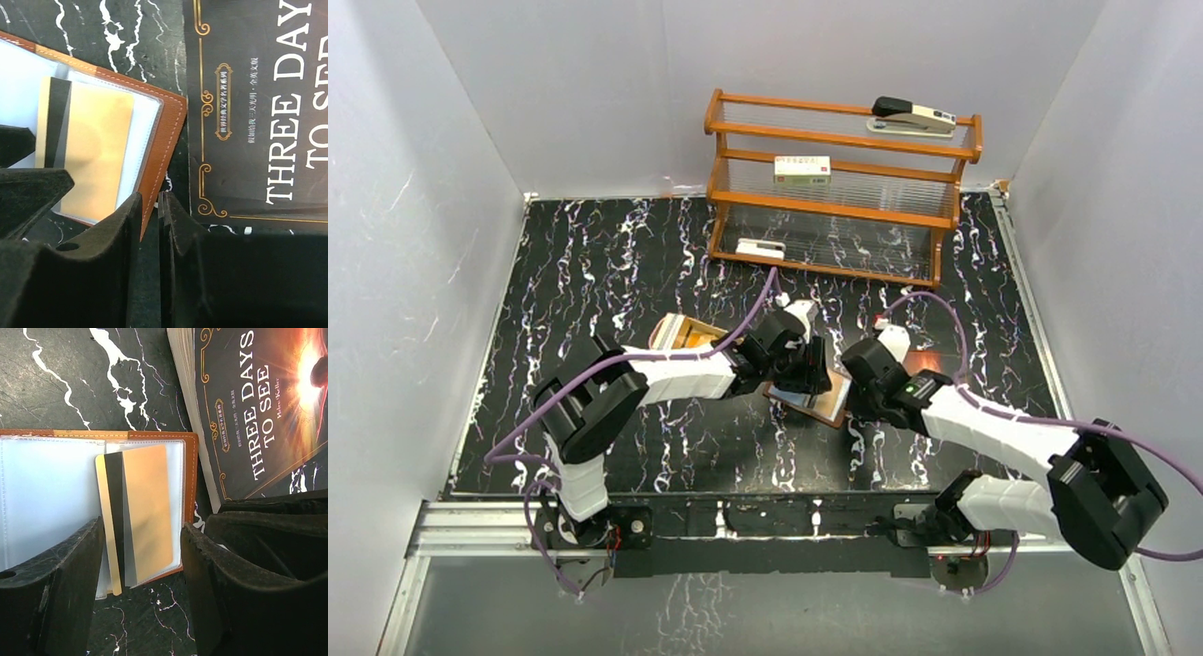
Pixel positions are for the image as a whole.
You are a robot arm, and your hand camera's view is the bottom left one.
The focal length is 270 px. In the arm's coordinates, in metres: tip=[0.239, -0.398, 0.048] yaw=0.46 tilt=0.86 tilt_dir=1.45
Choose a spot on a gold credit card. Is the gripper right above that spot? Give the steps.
Gold credit card: pixel (147, 509)
Spot straight below the gripper: (127, 521)
Error right in the image ≈ 0.015 m
Error up in the image ≈ 0.005 m
Image right, in the arm's axes = (cos(yaw), sin(yaw)) = (cos(0.46), sin(0.46)) = (0.896, 0.444)
Image up, in the arm's axes = (-sin(yaw), cos(yaw)) = (-0.444, 0.896)
Move = error right * image right + error up * image up = 0.015 * (0.896, 0.444) + 0.005 * (-0.444, 0.896) = (0.011, 0.011) m
New position = tip + move = (0.239, -0.398) + (0.011, 0.011) = (0.250, -0.387) m
Length of the move = sqrt(0.011^2 + 0.011^2) = 0.016 m
Lined up (within 0.02 m)? 0.016 < 0.02, so yes
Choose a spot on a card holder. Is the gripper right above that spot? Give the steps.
Card holder: pixel (46, 492)
Spot straight below the gripper: (127, 521)
Error right in the image ≈ -0.044 m
Error up in the image ≈ 0.021 m
Image right, in the arm's axes = (cos(yaw), sin(yaw)) = (cos(0.46), sin(0.46)) = (0.896, 0.444)
Image up, in the arm's axes = (-sin(yaw), cos(yaw)) = (-0.444, 0.896)
Move = error right * image right + error up * image up = -0.044 * (0.896, 0.444) + 0.021 * (-0.444, 0.896) = (-0.049, -0.001) m
New position = tip + move = (0.239, -0.398) + (-0.049, -0.001) = (0.190, -0.399) m
Length of the move = sqrt((-0.049)^2 + (-0.001)^2) = 0.049 m
Lined up (within 0.02 m)? 0.049 >= 0.02, so no
